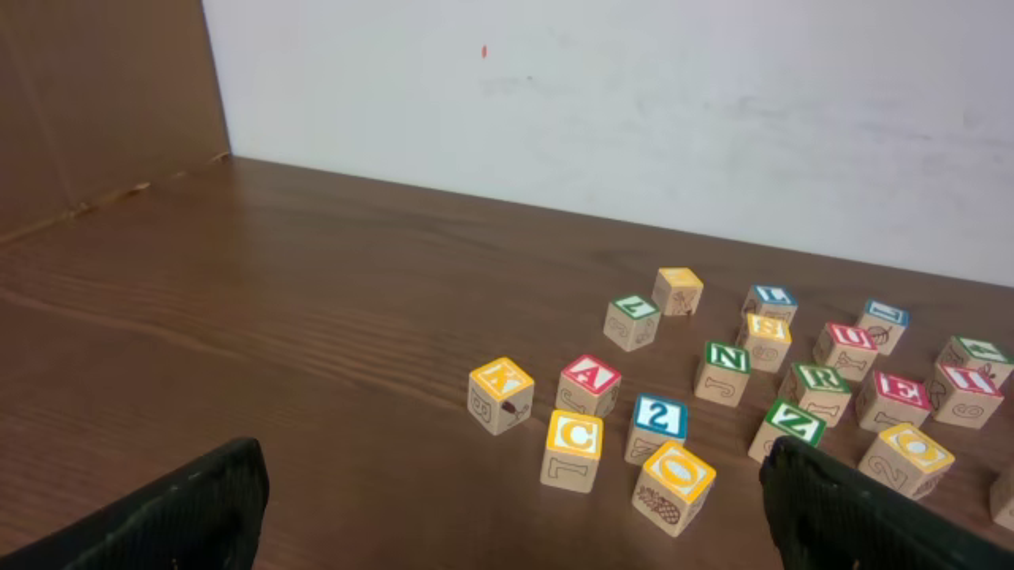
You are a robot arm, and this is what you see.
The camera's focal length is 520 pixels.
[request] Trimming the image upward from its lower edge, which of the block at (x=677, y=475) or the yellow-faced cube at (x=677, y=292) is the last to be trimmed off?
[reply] The yellow-faced cube
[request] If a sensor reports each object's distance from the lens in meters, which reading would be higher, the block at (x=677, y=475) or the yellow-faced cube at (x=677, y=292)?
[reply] The yellow-faced cube
